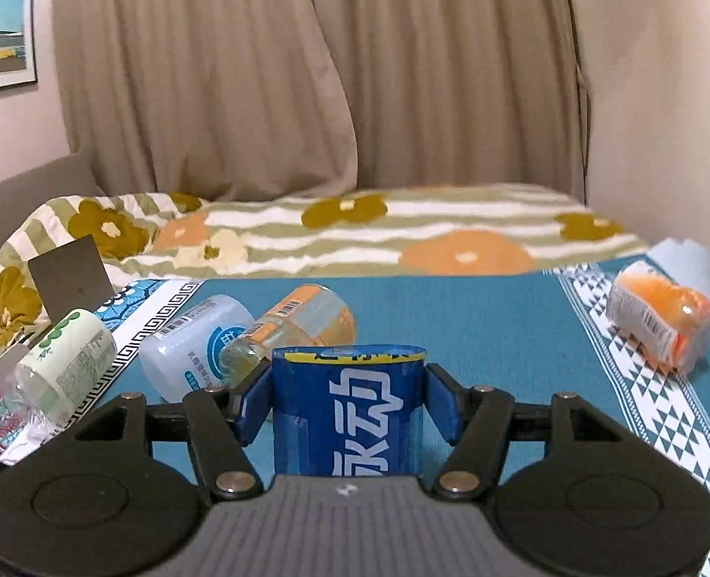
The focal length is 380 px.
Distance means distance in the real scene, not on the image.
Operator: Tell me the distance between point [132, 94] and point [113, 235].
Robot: 71.2 centimeters
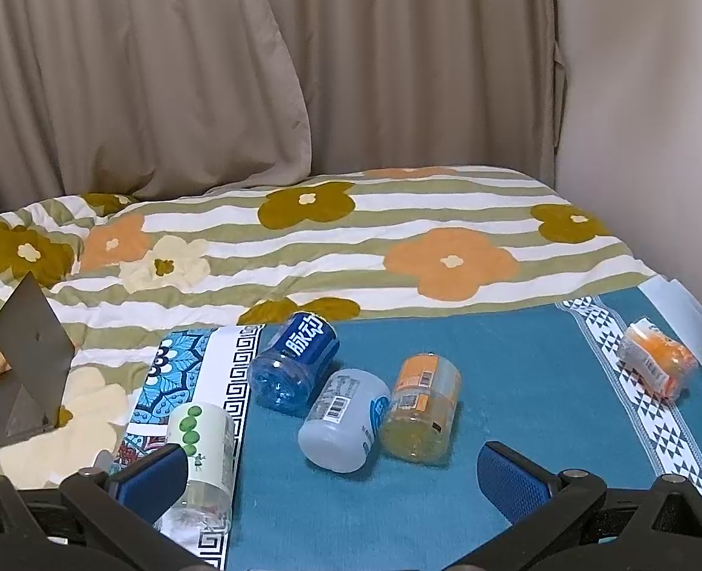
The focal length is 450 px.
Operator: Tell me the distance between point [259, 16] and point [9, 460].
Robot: 127.5 centimeters
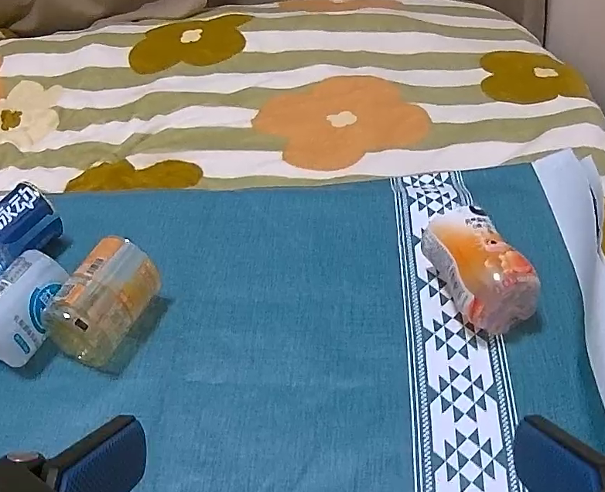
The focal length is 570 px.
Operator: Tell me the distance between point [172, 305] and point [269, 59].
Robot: 80.0 centimeters
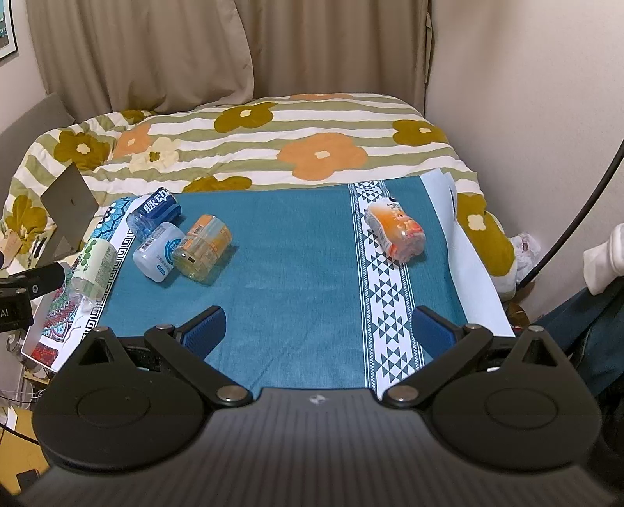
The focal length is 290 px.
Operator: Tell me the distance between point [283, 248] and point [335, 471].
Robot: 40.4 centimeters
